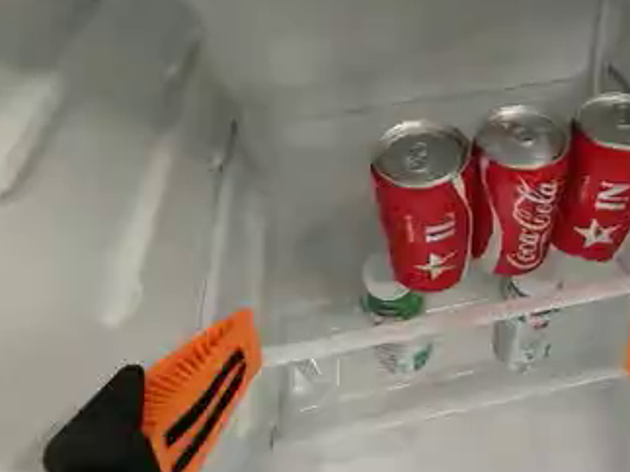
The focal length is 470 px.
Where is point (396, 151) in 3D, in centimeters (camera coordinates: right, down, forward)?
(4.4, -4.6, 25.2)

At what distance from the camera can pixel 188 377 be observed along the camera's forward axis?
154mm

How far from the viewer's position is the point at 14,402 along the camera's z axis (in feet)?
0.633

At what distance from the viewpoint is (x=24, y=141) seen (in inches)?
8.19

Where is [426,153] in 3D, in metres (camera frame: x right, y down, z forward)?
(0.059, -0.045, 0.245)

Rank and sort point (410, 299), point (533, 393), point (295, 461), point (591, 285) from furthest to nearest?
point (295, 461)
point (533, 393)
point (410, 299)
point (591, 285)

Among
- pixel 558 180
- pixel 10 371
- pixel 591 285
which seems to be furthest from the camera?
pixel 591 285

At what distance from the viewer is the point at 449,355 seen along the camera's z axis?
17.49 inches

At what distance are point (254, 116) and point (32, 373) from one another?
329 millimetres

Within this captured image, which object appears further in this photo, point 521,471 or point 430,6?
point 521,471

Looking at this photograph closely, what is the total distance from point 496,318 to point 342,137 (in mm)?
275

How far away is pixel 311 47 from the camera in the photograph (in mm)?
430

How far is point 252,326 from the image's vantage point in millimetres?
195

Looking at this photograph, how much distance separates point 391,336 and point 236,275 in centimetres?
16.1

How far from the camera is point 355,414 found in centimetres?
44.9

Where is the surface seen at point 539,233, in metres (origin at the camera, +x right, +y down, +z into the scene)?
(0.134, -0.001, 0.261)

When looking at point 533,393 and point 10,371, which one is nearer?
point 10,371

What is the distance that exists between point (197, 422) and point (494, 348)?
34.9 centimetres

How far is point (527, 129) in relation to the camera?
0.240 meters

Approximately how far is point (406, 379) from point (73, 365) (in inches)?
12.08

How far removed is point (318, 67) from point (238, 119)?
9.3 centimetres

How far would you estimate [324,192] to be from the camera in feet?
1.768

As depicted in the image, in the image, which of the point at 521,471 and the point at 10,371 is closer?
the point at 10,371
